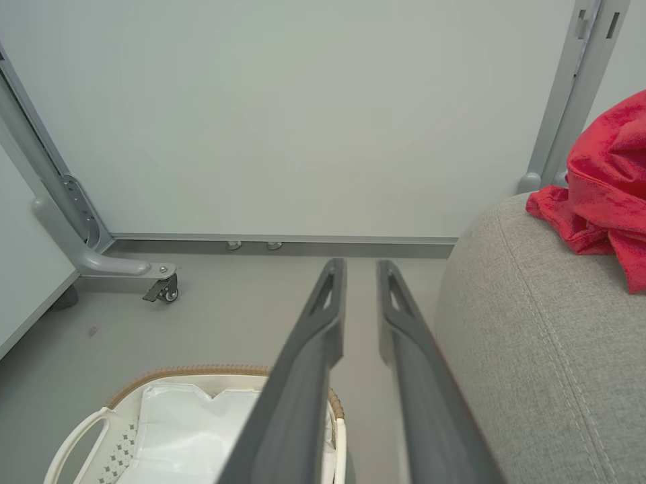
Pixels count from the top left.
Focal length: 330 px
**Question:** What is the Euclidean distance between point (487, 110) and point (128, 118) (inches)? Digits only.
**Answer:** 25.9

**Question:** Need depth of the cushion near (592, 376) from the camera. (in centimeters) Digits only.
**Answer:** 19.1

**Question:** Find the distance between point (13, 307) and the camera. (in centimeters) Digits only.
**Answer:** 59.7

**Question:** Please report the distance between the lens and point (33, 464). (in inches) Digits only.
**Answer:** 19.7

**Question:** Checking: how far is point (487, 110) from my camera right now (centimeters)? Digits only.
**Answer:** 53.9

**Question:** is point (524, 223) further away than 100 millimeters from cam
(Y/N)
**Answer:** Y

